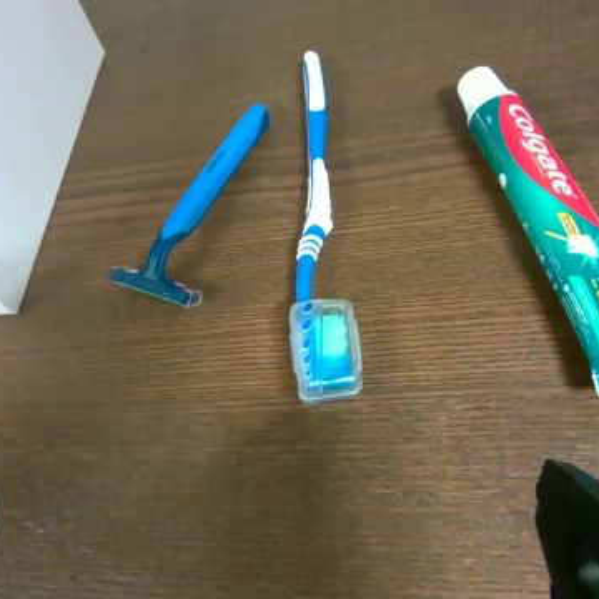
To get to the blue razor located at 198,198 in this view, which way must the toothpaste tube located at 571,225 slide, left or right?
[A] right
[B] left
B
To end up at the toothbrush located at 316,233, should the toothpaste tube located at 571,225 be nudged left or right?
[A] right
[B] left
B
